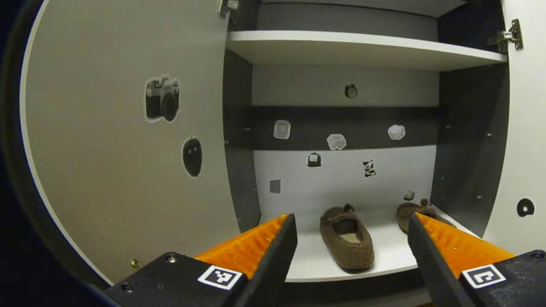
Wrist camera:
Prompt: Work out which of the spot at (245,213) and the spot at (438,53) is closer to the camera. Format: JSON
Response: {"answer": "spot at (438,53)"}

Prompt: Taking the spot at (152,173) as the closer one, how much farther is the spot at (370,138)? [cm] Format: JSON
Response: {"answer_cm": 38.5}

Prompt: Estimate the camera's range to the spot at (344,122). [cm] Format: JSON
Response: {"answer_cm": 53.5}

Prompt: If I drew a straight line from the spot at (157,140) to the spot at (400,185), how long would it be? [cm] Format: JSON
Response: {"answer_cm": 59.4}

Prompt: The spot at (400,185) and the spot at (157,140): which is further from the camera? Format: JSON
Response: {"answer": "spot at (400,185)"}

